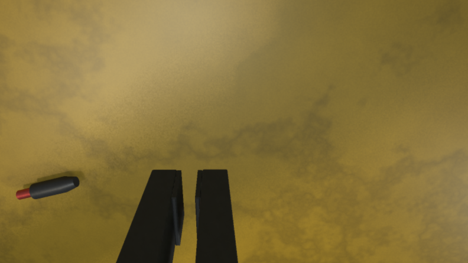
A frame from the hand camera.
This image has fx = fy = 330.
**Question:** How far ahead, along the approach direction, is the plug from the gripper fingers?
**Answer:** 5.5 centimetres.

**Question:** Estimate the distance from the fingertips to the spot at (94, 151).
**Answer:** 8.8 centimetres.

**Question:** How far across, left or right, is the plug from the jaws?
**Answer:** Left 8.3 centimetres.

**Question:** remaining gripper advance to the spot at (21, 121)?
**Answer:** 6.4 centimetres.

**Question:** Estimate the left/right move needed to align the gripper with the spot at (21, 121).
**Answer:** Left 9.4 centimetres.

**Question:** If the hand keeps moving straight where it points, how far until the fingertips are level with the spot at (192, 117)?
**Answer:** 6.1 centimetres.

